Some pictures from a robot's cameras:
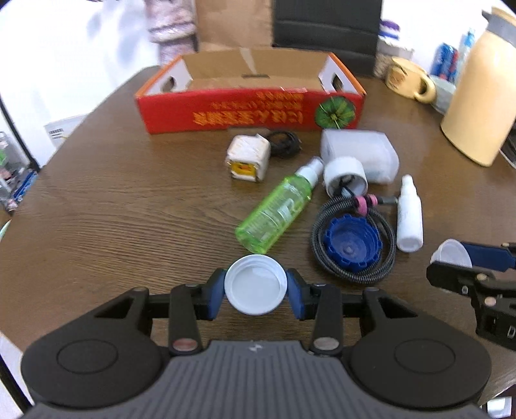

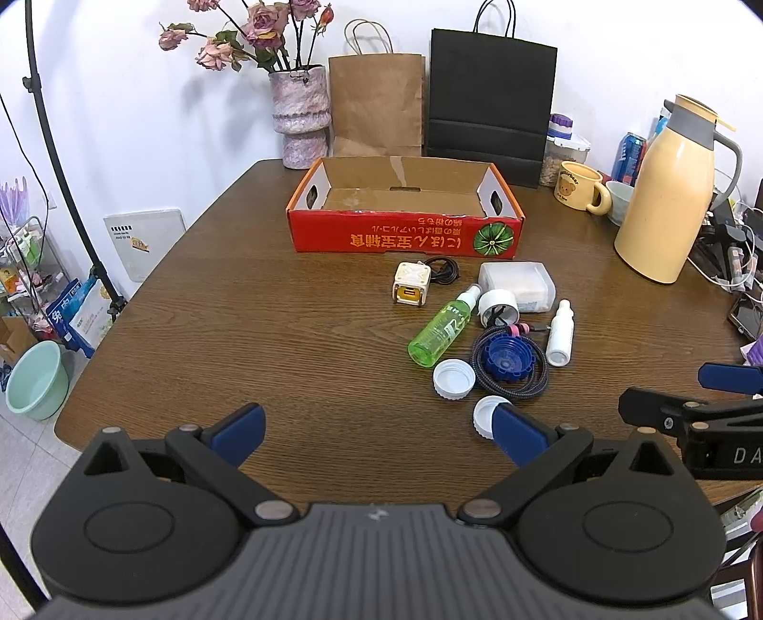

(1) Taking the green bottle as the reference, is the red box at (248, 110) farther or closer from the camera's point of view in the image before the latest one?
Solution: farther
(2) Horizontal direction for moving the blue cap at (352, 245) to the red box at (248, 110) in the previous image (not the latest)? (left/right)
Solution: left
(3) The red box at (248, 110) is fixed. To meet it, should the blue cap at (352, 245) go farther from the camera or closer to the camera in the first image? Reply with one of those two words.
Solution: farther
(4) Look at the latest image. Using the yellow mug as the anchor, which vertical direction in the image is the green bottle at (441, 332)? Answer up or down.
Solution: down
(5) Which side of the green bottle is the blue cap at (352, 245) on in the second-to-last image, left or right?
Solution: right
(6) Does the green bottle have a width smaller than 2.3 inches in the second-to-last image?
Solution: yes
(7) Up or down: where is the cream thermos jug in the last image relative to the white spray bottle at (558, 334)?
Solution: up
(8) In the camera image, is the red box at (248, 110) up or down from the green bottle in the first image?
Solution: up
